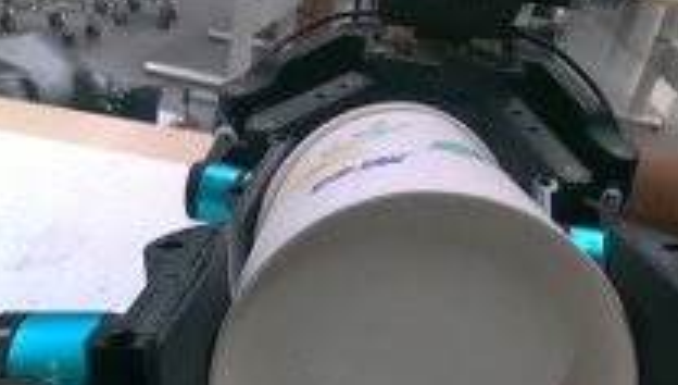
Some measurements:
The surface at (503, 135) — depth (m)? Digits only.
0.21

please estimate depth for the surface at (396, 311)
(in m) Digits only.
0.08

Camera distance of the surface at (656, 318) (m)? Digits only.
0.09

Give me the depth of the surface at (653, 115). (in m) Digits only.
3.51

between the surface at (490, 190) and the surface at (519, 30) which is further from camera
surface at (519, 30)

